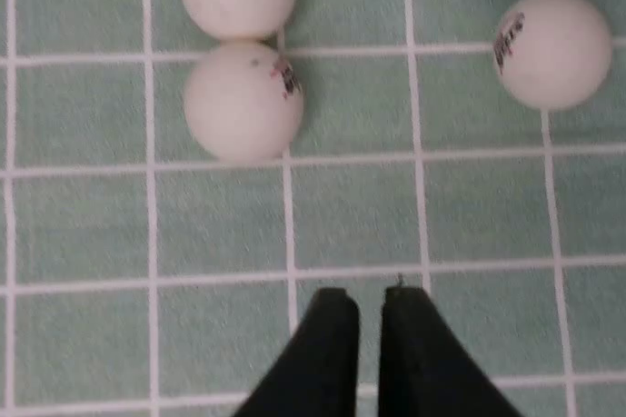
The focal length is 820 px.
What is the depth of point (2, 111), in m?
0.289
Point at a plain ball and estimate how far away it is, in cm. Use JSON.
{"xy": [243, 90], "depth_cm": 25.9}
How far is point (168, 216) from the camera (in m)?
0.287
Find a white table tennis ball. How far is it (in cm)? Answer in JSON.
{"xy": [551, 46], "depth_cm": 26.7}
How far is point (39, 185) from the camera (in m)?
0.286
